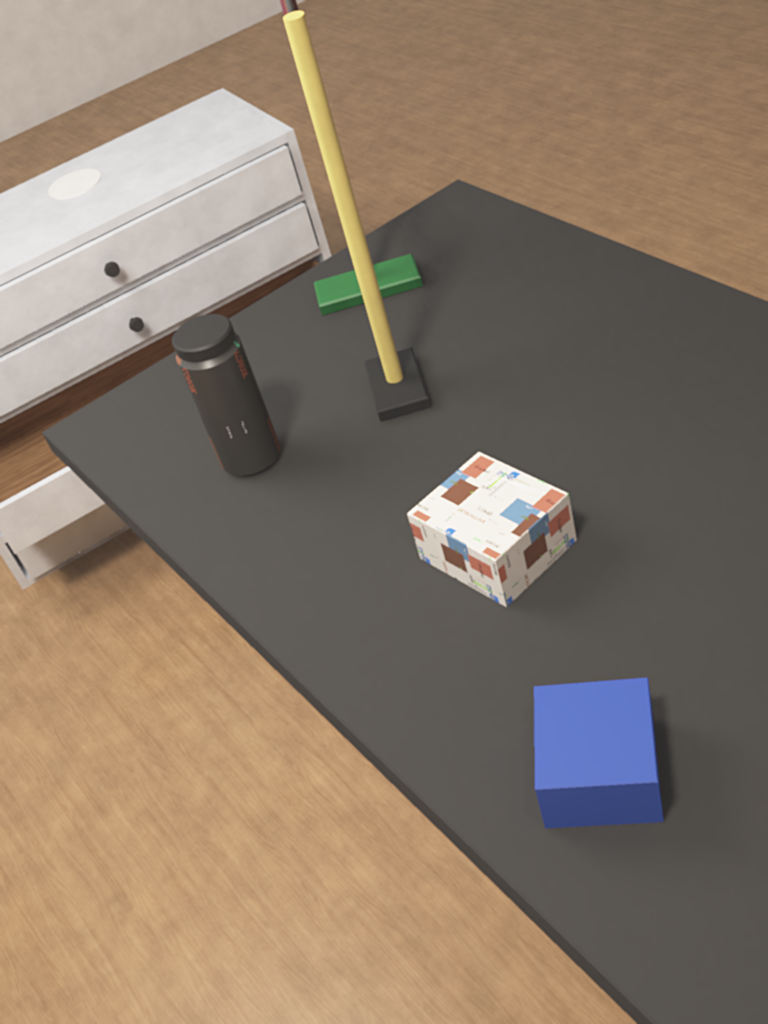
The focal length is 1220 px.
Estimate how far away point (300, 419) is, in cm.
121.6
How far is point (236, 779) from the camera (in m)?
1.93
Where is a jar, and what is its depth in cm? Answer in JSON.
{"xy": [226, 394], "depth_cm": 109.8}
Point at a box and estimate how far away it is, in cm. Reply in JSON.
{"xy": [596, 754], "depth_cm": 79.6}
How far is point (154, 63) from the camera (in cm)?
424.8
